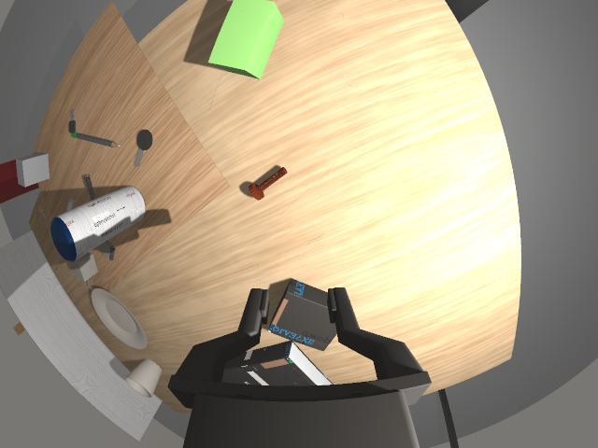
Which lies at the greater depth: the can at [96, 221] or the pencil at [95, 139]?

In terms of distance to the camera, between the can at [96, 221] and the pencil at [95, 139] the larger belongs to the pencil.

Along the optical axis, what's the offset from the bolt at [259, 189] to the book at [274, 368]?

From the camera, the book at [274, 368] is more distant than the bolt at [259, 189] by 3.0 inches.

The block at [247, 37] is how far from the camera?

The z-distance from the camera to the block at [247, 37] is 6.6 inches.

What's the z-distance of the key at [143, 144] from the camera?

The photo places the key at [143, 144] at a depth of 10.3 inches.

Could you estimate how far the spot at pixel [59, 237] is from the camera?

In camera coordinates, the spot at pixel [59, 237] has a depth of 6.8 inches.

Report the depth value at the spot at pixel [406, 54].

The depth of the spot at pixel [406, 54] is 7.5 inches.

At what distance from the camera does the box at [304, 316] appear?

The camera depth at the box at [304, 316] is 11.3 inches.

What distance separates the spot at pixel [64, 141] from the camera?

The camera is separated from the spot at pixel [64, 141] by 11.1 inches.

